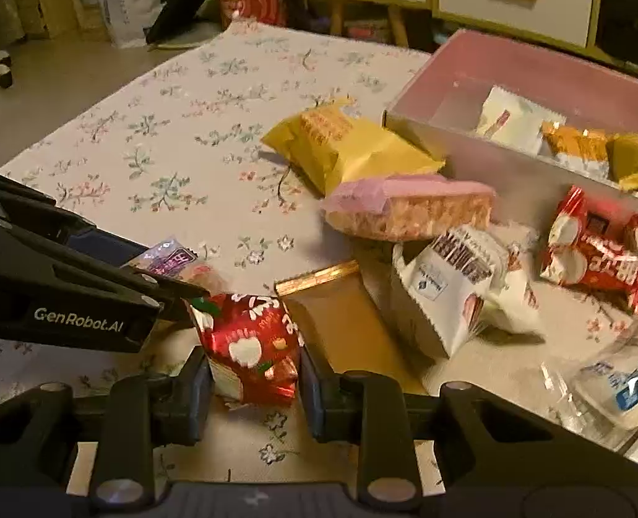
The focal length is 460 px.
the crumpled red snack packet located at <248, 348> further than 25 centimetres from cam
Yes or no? No.
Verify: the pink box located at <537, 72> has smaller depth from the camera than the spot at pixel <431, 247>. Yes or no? No.
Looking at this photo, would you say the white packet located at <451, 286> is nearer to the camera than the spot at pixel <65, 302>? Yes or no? No.
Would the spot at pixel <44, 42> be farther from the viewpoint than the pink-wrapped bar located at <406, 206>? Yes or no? Yes.
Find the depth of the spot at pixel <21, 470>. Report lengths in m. 0.051 metres.
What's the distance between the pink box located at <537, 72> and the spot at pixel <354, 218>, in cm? 28.9 centimetres.
